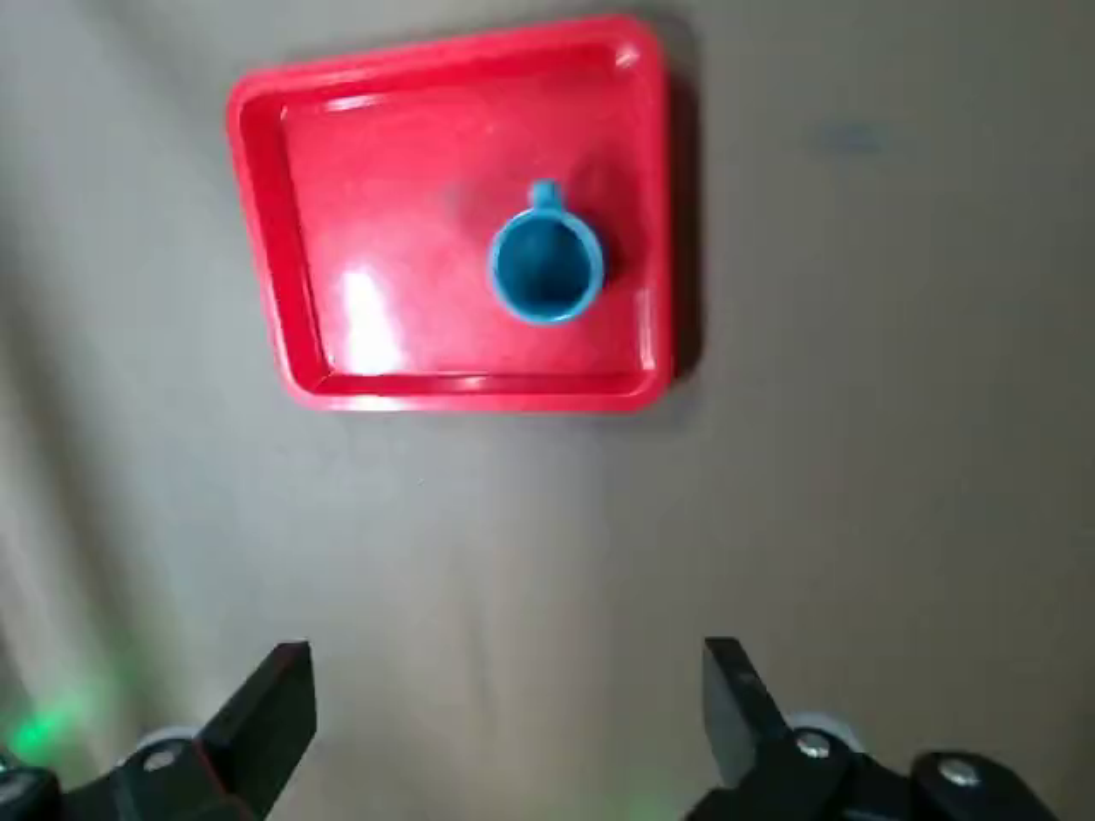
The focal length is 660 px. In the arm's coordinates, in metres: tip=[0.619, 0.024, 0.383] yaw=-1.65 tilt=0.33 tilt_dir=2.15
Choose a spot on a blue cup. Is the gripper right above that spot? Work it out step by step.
Blue cup: at (544, 252)
Spot straight below the gripper: (664, 345)
Gap right in the image ~ -0.093 m
Gap up in the image ~ 0.062 m
Image right, in the arm's axes = (cos(yaw), sin(yaw)) = (cos(-1.65), sin(-1.65)) = (-0.079, -0.997)
Image up, in the arm's axes = (-sin(yaw), cos(yaw)) = (0.997, -0.079)
Move = gap right * image right + gap up * image up = -0.093 * (-0.079, -0.997) + 0.062 * (0.997, -0.079) = (0.069, 0.088) m
Target = tip + move = (0.619, 0.024) + (0.069, 0.088) = (0.688, 0.112) m
Length of the move = sqrt(0.069**2 + 0.088**2) = 0.112 m
Lined up (within 0.02 m)? 0.112 >= 0.02, so no
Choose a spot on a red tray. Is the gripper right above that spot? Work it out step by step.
Red tray: at (385, 163)
Spot straight below the gripper: (664, 345)
Gap right in the image ~ -0.222 m
Gap up in the image ~ 0.128 m
Image right, in the arm's axes = (cos(yaw), sin(yaw)) = (cos(-1.65), sin(-1.65)) = (-0.079, -0.997)
Image up, in the arm's axes = (-sin(yaw), cos(yaw)) = (0.997, -0.079)
Move = gap right * image right + gap up * image up = -0.222 * (-0.079, -0.997) + 0.128 * (0.997, -0.079) = (0.145, 0.211) m
Target = tip + move = (0.619, 0.024) + (0.145, 0.211) = (0.764, 0.235) m
Length of the move = sqrt(0.145**2 + 0.211**2) = 0.256 m
Lined up (within 0.02 m)? 0.256 >= 0.02, so no
